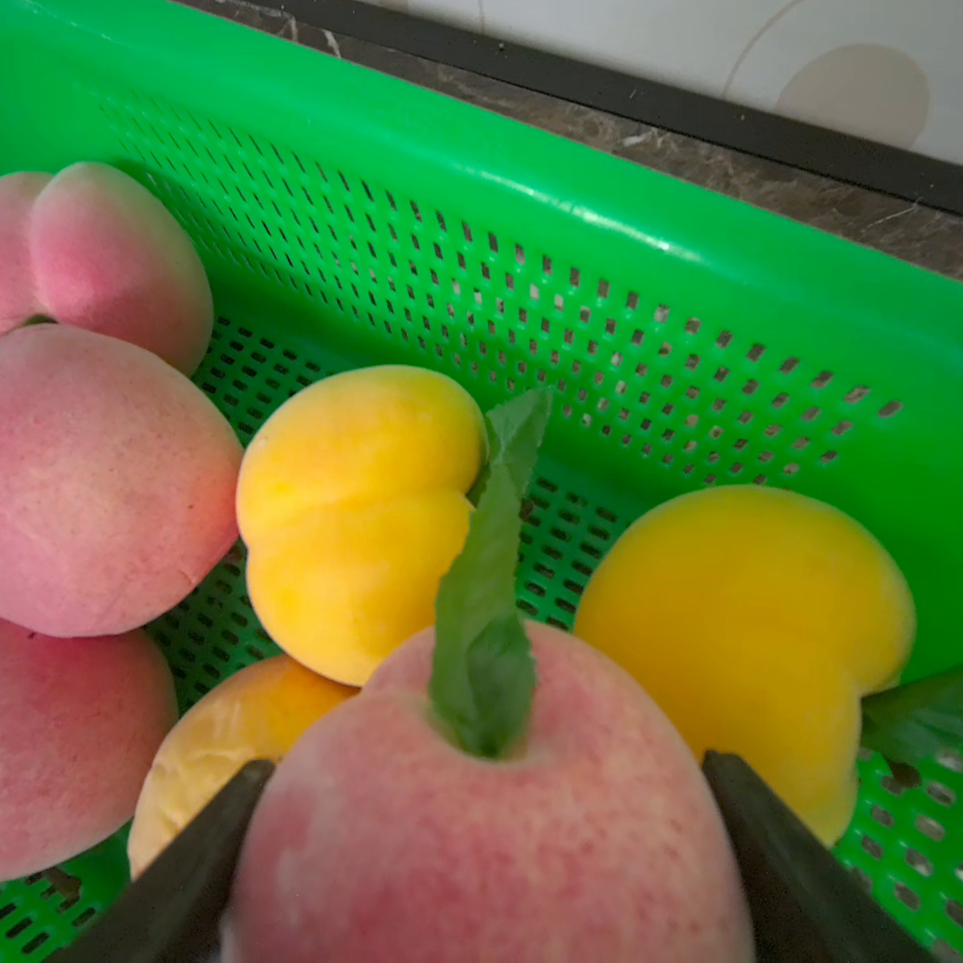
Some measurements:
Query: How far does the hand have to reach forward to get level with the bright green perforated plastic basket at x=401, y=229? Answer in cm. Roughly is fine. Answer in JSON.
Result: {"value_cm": 10}
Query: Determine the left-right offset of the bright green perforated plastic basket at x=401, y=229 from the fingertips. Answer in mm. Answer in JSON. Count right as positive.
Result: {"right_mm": -26}
